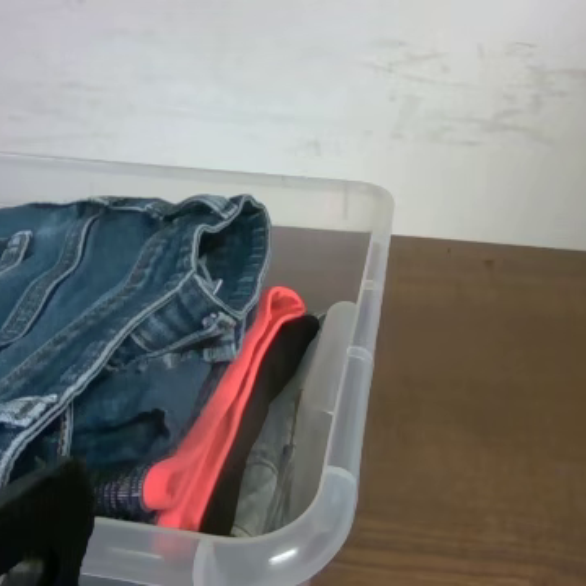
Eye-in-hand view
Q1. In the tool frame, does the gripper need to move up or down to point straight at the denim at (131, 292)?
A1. down

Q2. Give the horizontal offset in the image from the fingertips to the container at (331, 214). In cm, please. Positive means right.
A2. -0.9

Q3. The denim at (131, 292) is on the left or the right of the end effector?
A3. left

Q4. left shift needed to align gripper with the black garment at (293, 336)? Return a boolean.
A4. true

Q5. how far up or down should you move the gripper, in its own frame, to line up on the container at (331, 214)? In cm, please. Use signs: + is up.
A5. -3.0

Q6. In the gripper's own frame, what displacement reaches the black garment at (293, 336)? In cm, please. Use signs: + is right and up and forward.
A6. [-2.9, -8.0, 19.5]

